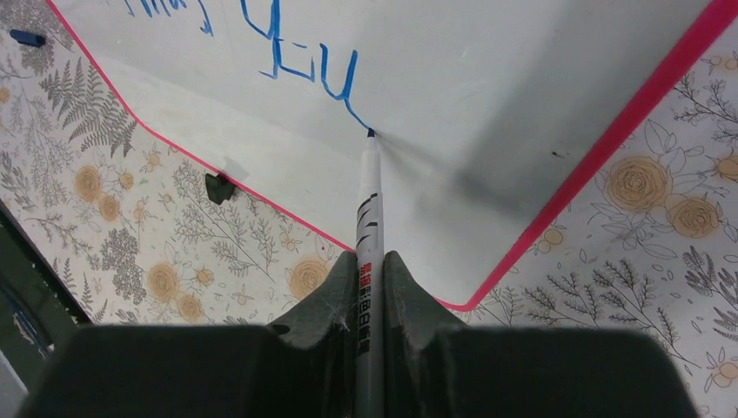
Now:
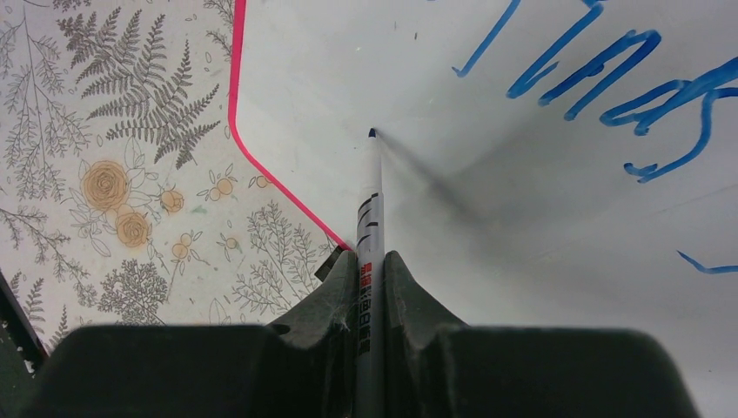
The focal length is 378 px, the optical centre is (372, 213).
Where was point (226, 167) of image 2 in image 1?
[152, 145]
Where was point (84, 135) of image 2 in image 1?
[69, 153]
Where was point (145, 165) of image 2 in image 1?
[106, 161]
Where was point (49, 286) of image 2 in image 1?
[73, 262]
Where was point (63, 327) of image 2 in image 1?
[87, 288]
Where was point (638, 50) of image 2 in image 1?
out of view
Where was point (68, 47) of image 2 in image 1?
[48, 98]
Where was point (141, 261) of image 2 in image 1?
[118, 228]
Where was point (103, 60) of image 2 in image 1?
[68, 99]
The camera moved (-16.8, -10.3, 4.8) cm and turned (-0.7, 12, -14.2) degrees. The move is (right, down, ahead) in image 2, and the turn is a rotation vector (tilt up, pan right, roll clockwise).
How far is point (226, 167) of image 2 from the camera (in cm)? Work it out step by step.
Same point in image 1: (152, 145)
Lens distortion: small
Corrected for the turn = (152, 145) rotated by (0.7, -12, 14.2) degrees = (59, 58)
Parallax in x = 59 - 226 = -167 px
Pixels from centre = 59 - 372 = -313 px
Depth = (focal length * move right - pixels from centre * move ahead) / parallax = (378 * (-16.8) - (-313) * 4.8) / (-167) = (-6350.4 - (-1502.4)) / (-167) = -4848 / (-167) = 29.0 cm
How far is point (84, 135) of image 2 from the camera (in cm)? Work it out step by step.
Same point in image 1: (69, 153)
Lens distortion: small
Corrected for the turn = (69, 153) rotated by (0.7, -12, 14.2) degrees = (-58, 34)
Parallax in x = -58 - 84 = -142 px
Pixels from centre = -58 - 372 = -430 px
Depth = (focal length * move right - pixels from centre * move ahead) / parallax = (378 * (-16.8) - (-430) * 4.8) / (-142) = (-6350.4 - (-2064)) / (-142) = -4286.4 / (-142) = 30.2 cm
